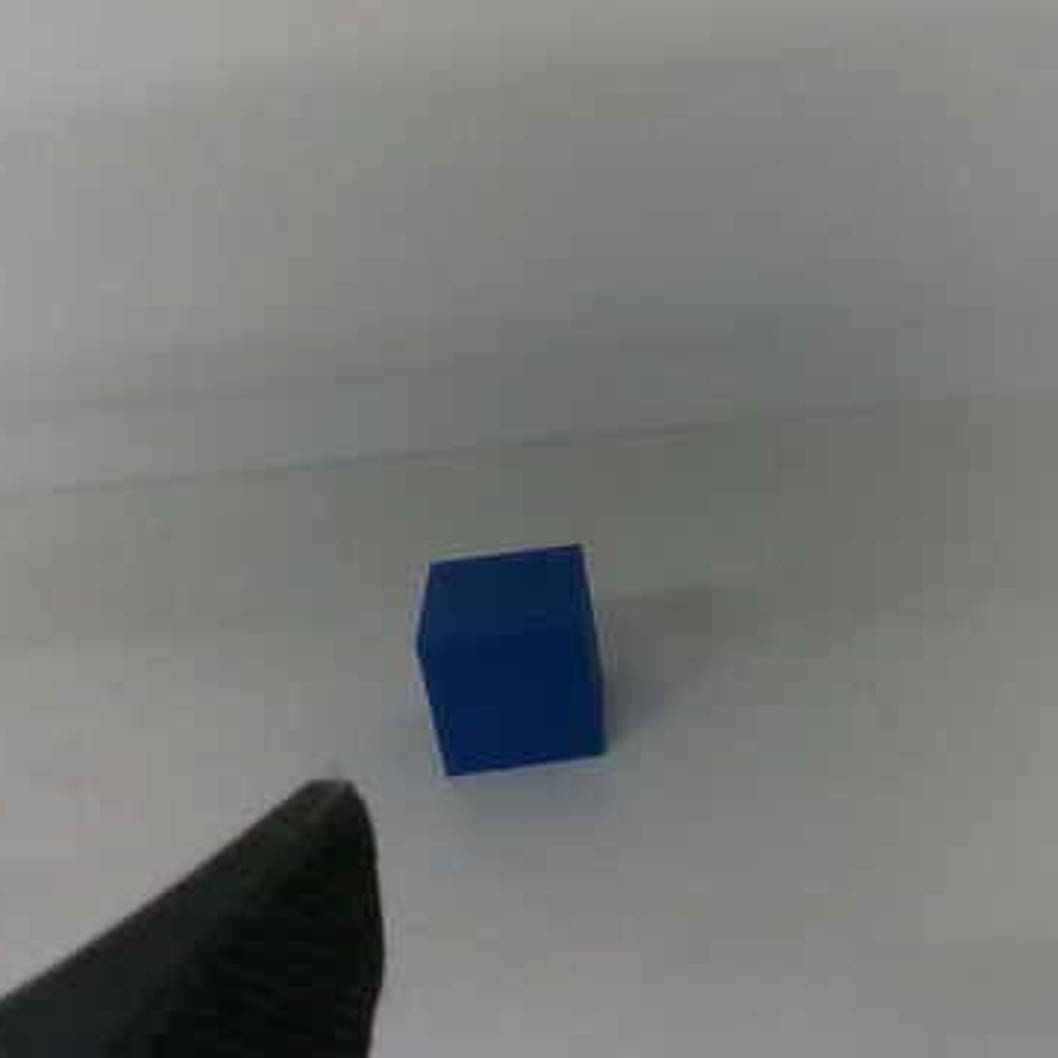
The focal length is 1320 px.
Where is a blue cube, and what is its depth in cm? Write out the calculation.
Location: (506, 627)
Endpoints: (493, 558), (523, 764)
Size in pixels = √((523 - 493)² + (764 - 558)²) = 208 px
True size ≈ 6.7 cm
Depth = focal length · true size / size in pixels = 1320 · 6.7 / 208 = 42.5 cm
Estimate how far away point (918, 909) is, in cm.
35.0
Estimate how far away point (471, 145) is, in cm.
57.3
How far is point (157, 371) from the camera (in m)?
0.614
